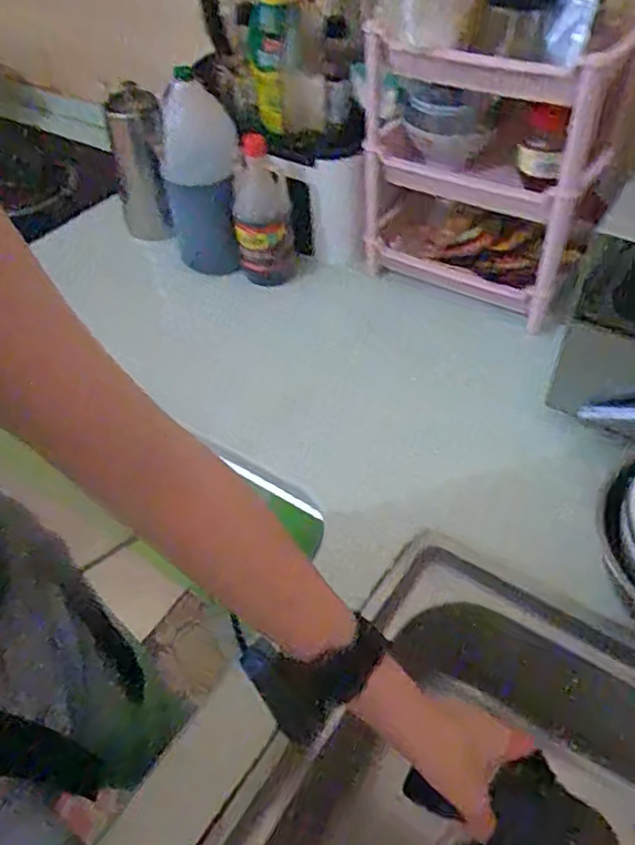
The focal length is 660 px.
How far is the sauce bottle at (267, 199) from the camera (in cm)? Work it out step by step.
Opposite edges: (253, 132), (268, 286)
Actual size ≈ 23.1 cm
Size in pixels = sqrt((268 - 253)^2 + (286 - 132)^2) = 155 px
Distance from the camera = focal length * actual size / size in pixels = 660 * 23.1 / 155 = 98.4 cm
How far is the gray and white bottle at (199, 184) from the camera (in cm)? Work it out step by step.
Opposite edges: (189, 67), (192, 270)
Actual size ≈ 31.1 cm
Size in pixels = sqrt((192 - 189)^2 + (270 - 67)^2) = 203 px
Distance from the camera = focal length * actual size / size in pixels = 660 * 31.1 / 203 = 101.1 cm
